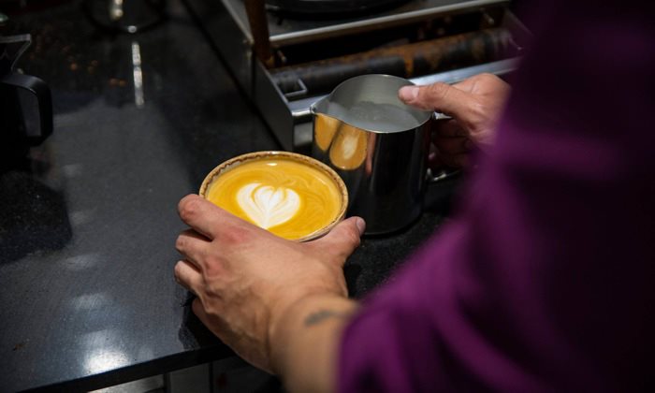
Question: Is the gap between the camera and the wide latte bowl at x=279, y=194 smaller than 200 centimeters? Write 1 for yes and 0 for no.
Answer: 1

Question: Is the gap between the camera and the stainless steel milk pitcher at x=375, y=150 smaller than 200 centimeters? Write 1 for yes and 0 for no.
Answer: 1

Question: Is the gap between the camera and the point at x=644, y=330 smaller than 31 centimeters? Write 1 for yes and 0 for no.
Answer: 0

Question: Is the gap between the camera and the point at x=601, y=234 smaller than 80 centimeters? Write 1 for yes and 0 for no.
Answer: 1

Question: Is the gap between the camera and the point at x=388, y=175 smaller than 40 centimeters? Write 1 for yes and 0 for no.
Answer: 0

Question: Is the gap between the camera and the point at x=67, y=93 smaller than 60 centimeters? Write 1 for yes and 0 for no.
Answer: 0

